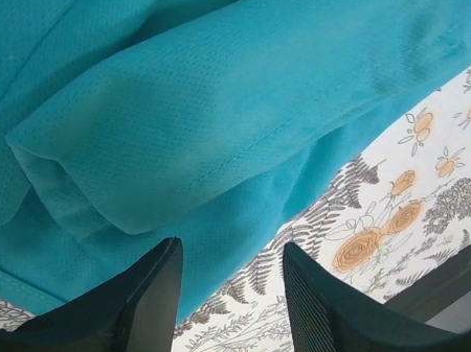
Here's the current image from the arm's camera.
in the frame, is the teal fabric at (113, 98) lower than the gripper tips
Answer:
No
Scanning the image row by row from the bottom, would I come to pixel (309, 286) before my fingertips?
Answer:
Yes
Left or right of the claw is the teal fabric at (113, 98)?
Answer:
Left
